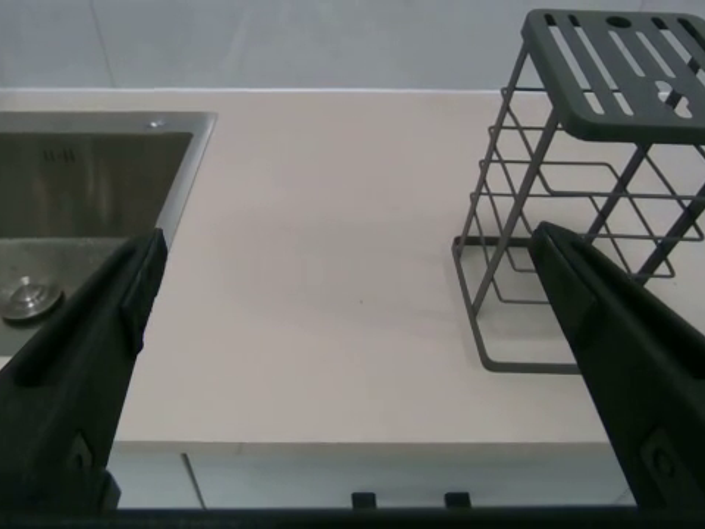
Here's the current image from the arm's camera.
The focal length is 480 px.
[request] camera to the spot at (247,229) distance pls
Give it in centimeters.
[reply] 48.0 cm
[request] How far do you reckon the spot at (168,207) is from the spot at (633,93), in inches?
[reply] 16.4 in
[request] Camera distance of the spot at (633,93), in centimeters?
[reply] 27.2 cm
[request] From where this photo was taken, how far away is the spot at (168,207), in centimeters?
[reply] 49.6 cm
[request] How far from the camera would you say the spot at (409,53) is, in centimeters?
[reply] 72.8 cm
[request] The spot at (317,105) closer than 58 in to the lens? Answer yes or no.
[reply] yes
